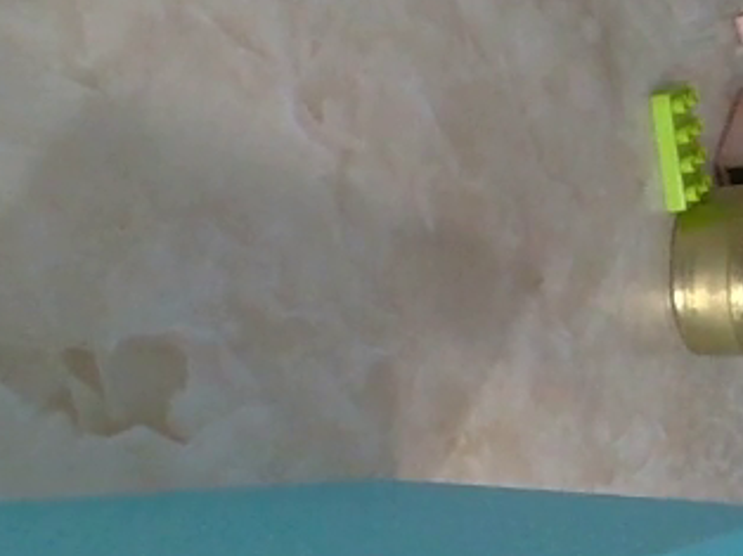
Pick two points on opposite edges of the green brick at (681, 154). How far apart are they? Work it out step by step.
Real span ≈ 6.7 cm
Edges: (671, 85), (689, 209)
Apparent span = sqrt((689 - 671)^2 + (209 - 85)^2) = 125 px
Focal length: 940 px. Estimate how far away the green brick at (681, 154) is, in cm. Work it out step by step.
Depth = focal length * real span / apparent span = 940 * 6.7 / 125 = 50.4 cm
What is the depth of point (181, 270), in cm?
25.0
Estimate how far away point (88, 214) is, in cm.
22.8
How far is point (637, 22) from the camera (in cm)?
47.1
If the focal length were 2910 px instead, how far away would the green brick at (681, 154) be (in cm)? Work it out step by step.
Depth = focal length * real span / apparent span = 2910 * 6.7 / 125 = 156.0 cm
